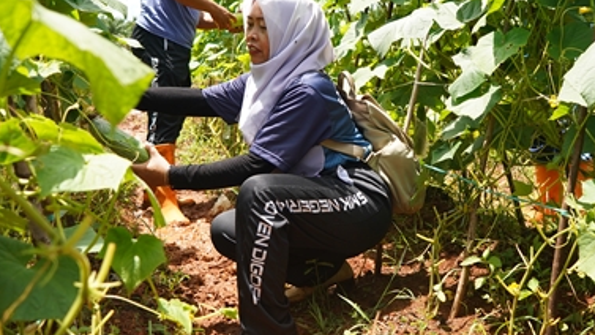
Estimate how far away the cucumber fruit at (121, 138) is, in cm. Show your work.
Endpoints: (88, 121), (148, 158)
True size ~ 16.9 cm
Size in the image = sqrt((148 - 88)**2 + (158 - 121)**2) = 70 px
Focal length ~ 690 px
Distance from the camera = focal length * true size / size in the image = 690 * 16.9 / 70 = 166.6 cm
